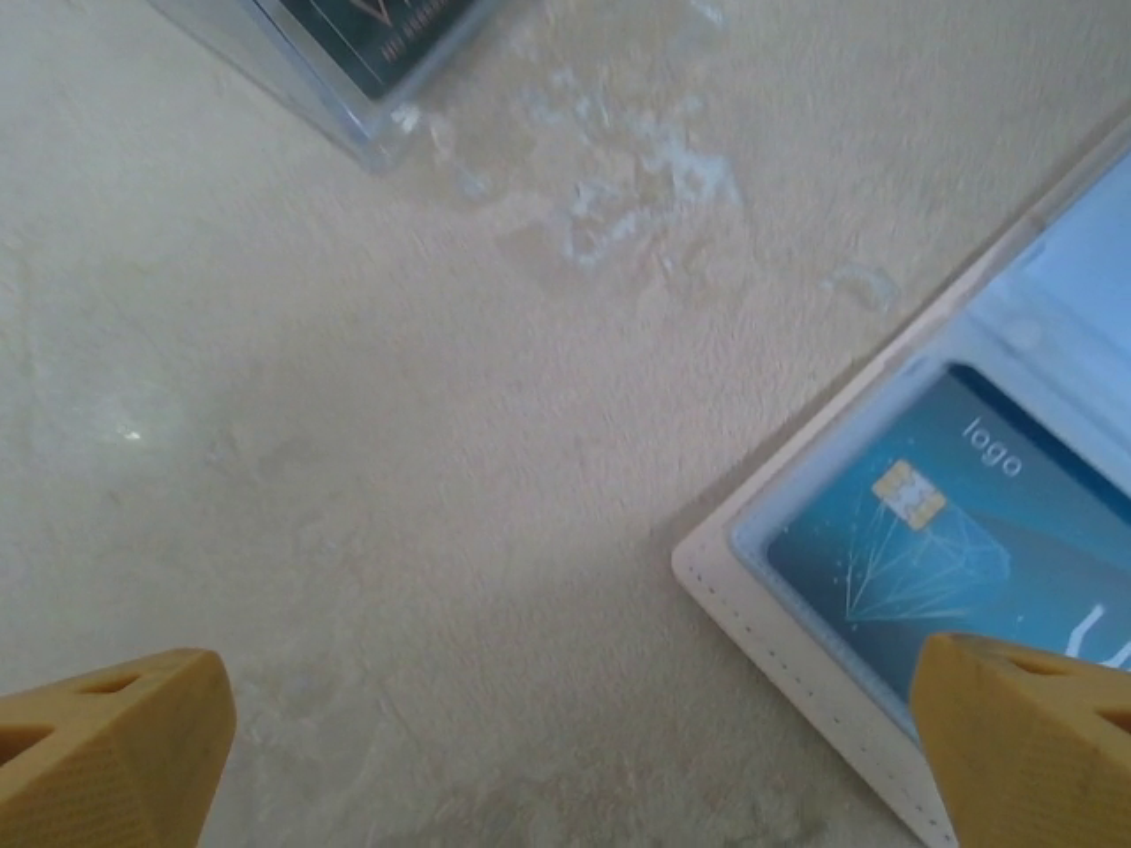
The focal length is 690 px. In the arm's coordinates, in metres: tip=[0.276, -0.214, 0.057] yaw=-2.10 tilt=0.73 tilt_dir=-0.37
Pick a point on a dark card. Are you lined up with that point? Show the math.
Dark card: pixel (380, 36)
Spot straight below the gripper: (594, 652)
Error right in the image ≈ -0.043 m
Error up in the image ≈ 0.130 m
Image right, in the arm's axes = (cos(yaw), sin(yaw)) = (cos(-2.10), sin(-2.10)) = (-0.505, -0.863)
Image up, in the arm's axes = (-sin(yaw), cos(yaw)) = (0.863, -0.505)
Move = error right × image right + error up × image up = -0.043 × (-0.505, -0.863) + 0.130 × (0.863, -0.505) = (0.134, -0.029) m
Goal = tip + move = (0.276, -0.214) + (0.134, -0.029) = (0.410, -0.243) m
Length of the move = √(0.134² + (-0.029)²) = 0.137 m
Lined up (within 0.02 m)? 0.137 ≥ 0.02, so no
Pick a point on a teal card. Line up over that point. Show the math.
Teal card: pixel (937, 513)
Spot straight below the gripper: (594, 652)
Error right in the image ≈ 0.064 m
Error up in the image ≈ 0.025 m
Image right, in the arm's axes = (cos(yaw), sin(yaw)) = (cos(-2.10), sin(-2.10)) = (-0.505, -0.863)
Image up, in the arm's axes = (-sin(yaw), cos(yaw)) = (0.863, -0.505)
Move = error right × image right + error up × image up = 0.064 × (-0.505, -0.863) + 0.025 × (0.863, -0.505) = (-0.011, -0.068) m
Goal = tip + move = (0.276, -0.214) + (-0.011, -0.068) = (0.265, -0.282) m
Length of the move = √((-0.011)² + (-0.068)²) = 0.069 m
Lined up before moving (within 0.02 m)? 0.069 ≥ 0.02, so no
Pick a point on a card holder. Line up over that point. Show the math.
Card holder: pixel (760, 592)
Spot straight below the gripper: (594, 652)
Error right in the image ≈ 0.032 m
Error up in the image ≈ 0.011 m
Image right, in the arm's axes = (cos(yaw), sin(yaw)) = (cos(-2.10), sin(-2.10)) = (-0.505, -0.863)
Image up, in the arm's axes = (-sin(yaw), cos(yaw)) = (0.863, -0.505)
Move = error right × image right + error up × image up = 0.032 × (-0.505, -0.863) + 0.011 × (0.863, -0.505) = (-0.007, -0.033) m
Goal = tip + move = (0.276, -0.214) + (-0.007, -0.033) = (0.269, -0.247) m
Length of the move = √((-0.007)² + (-0.033)²) = 0.034 m
Lined up before moving (within 0.02 m)? 0.034 ≥ 0.02, so no
